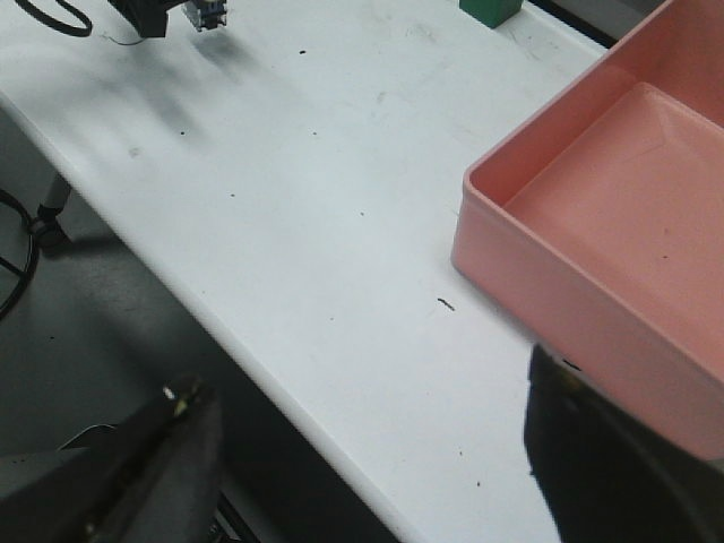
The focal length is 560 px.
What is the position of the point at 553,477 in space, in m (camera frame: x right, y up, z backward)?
(0.035, -0.040, -0.102)

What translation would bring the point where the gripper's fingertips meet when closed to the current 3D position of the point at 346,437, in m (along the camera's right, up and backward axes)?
(-0.011, -0.085, -0.249)

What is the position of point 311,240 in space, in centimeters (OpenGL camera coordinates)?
(-3.7, 1.4, -44.0)

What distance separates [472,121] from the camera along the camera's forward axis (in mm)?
515

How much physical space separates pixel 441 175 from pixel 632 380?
220 millimetres

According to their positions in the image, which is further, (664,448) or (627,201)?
(627,201)

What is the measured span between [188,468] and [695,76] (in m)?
0.56

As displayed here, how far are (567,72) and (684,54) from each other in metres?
0.10

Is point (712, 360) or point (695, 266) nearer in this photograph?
point (712, 360)

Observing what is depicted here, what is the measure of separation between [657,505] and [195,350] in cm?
117.6

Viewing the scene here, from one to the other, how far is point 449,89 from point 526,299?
0.24 m

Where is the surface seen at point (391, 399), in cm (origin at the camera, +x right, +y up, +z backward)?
(2.3, -9.6, -38.0)

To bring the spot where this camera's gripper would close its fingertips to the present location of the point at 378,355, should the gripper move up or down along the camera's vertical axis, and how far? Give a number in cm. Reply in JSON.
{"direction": "down", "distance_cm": 3.7}

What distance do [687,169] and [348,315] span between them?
32.9 centimetres

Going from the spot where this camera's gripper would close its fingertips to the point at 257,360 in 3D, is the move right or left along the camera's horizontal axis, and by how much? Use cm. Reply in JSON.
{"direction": "left", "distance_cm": 7.3}

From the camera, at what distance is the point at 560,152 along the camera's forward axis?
48.8 centimetres

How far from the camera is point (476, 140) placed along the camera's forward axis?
503 mm

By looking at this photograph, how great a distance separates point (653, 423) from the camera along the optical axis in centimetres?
37.1

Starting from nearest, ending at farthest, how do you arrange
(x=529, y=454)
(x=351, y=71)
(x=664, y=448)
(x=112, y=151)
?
1. (x=664, y=448)
2. (x=529, y=454)
3. (x=112, y=151)
4. (x=351, y=71)

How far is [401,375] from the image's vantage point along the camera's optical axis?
0.39 metres

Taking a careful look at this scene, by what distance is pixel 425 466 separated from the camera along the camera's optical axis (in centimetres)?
35.9

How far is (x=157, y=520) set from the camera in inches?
3.46

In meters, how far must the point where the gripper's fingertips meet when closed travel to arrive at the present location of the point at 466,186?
0.25

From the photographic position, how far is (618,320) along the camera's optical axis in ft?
1.07

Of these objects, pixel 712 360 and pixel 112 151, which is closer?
pixel 712 360

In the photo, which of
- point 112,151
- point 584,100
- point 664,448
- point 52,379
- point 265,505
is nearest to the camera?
point 664,448

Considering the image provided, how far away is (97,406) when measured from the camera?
1101 millimetres
